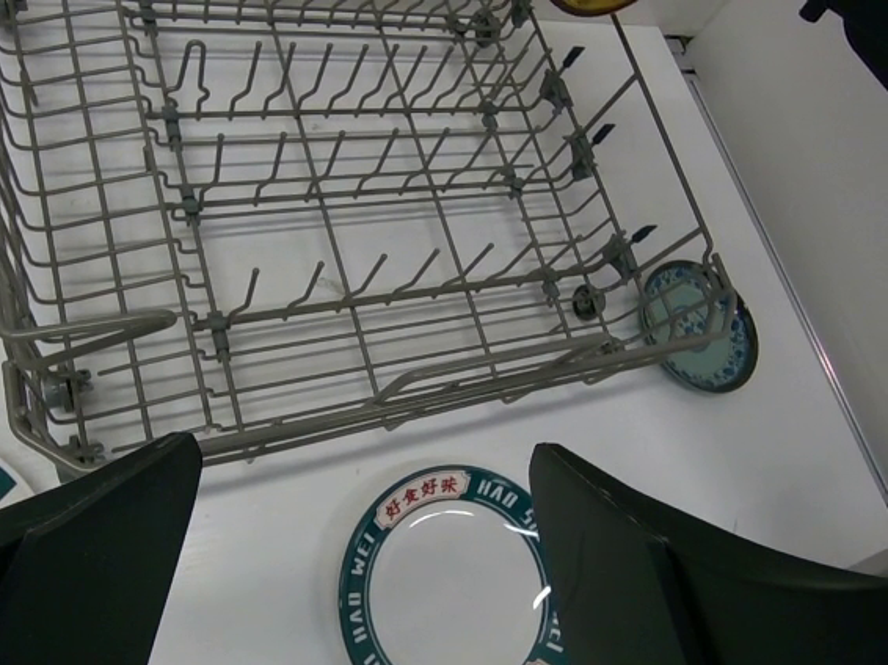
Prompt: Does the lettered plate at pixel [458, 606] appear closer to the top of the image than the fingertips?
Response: No.

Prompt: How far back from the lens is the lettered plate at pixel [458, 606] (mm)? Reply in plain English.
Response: The z-distance from the camera to the lettered plate at pixel [458, 606] is 479mm.

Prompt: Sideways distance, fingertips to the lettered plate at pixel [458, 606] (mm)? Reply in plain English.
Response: Measured left/right from the fingertips, the lettered plate at pixel [458, 606] sits 62mm to the right.

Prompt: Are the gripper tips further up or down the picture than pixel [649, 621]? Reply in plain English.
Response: The gripper tips are further up in the picture.

